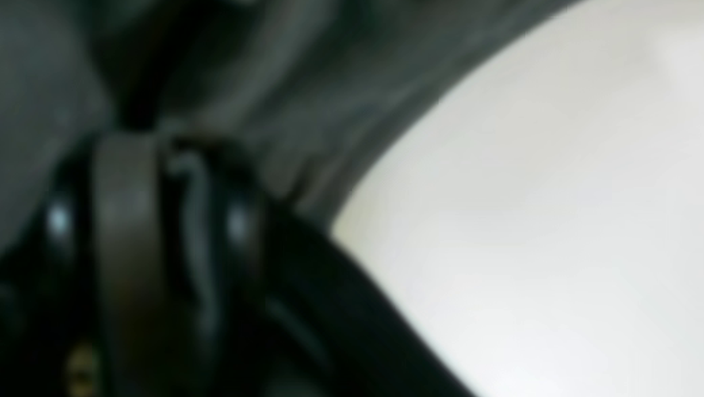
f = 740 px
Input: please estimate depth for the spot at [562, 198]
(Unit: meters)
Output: About 0.131 m.
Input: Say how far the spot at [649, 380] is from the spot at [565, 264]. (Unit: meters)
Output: Close to 0.026 m.
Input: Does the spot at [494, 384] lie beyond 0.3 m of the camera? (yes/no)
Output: no
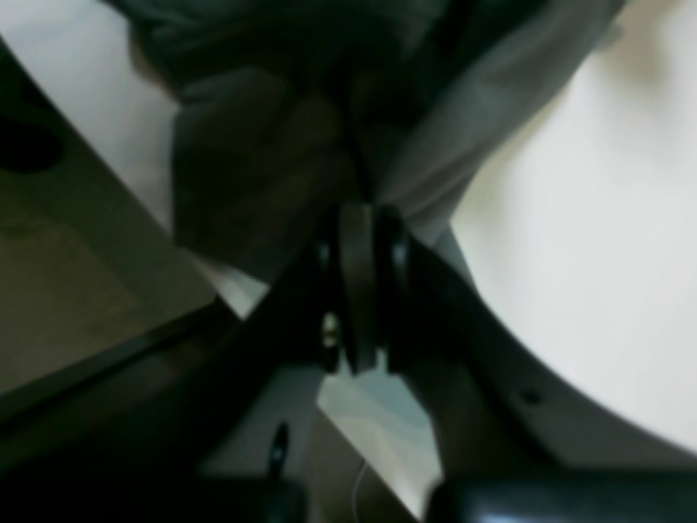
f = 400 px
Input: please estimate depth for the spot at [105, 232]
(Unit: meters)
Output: About 0.923 m.
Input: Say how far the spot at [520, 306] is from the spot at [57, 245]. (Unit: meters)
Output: Close to 1.075 m.
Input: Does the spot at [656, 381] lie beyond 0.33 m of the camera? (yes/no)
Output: no
